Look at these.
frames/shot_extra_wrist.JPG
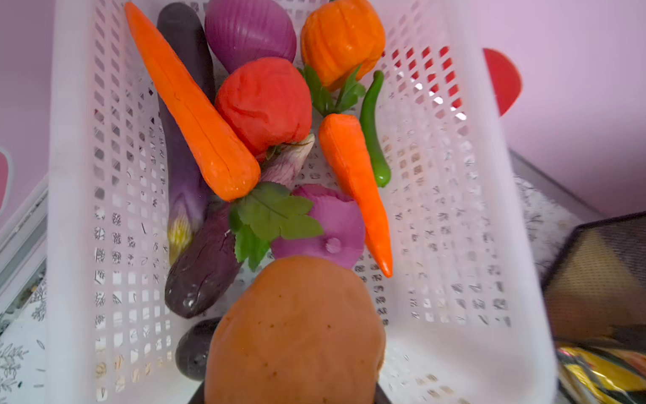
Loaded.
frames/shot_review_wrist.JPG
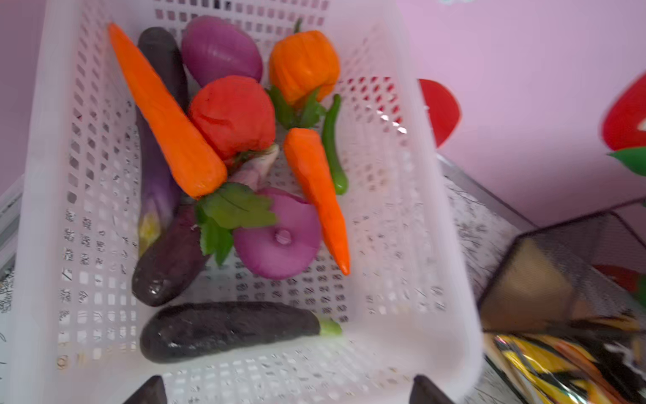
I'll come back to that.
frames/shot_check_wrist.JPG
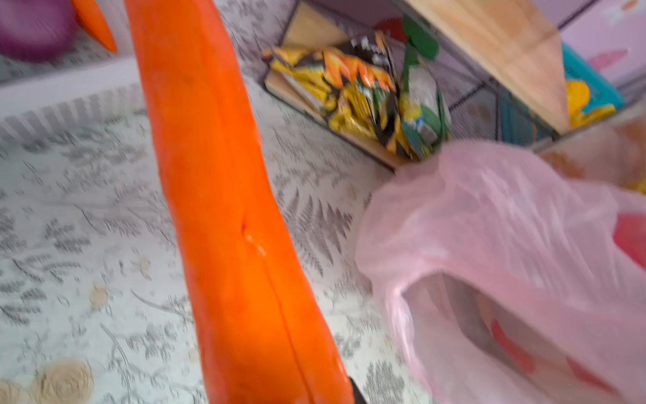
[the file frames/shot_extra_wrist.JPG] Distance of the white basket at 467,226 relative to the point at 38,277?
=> 32.4 cm
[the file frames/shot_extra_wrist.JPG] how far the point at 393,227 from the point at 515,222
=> 9.8 cm
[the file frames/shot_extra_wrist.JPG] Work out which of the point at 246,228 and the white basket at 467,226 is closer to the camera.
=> The point at 246,228
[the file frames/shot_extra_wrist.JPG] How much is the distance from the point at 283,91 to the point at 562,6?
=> 24.3 cm
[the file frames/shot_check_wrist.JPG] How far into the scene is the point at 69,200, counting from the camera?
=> 22.3 cm
